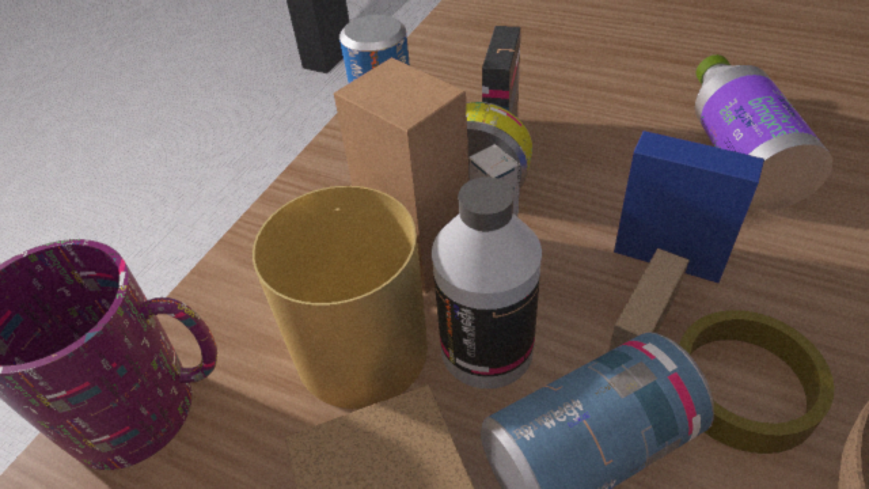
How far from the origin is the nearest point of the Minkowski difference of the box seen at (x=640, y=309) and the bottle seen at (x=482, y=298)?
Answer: 5.1 centimeters
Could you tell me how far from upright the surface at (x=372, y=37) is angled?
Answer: 88°
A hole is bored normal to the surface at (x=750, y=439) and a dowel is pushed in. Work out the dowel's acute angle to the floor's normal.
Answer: 89°
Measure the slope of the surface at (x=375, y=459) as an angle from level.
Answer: 0°
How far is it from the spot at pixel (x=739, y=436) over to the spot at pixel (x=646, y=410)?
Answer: 8.0 centimeters
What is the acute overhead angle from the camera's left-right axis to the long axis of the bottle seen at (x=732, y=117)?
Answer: 86°
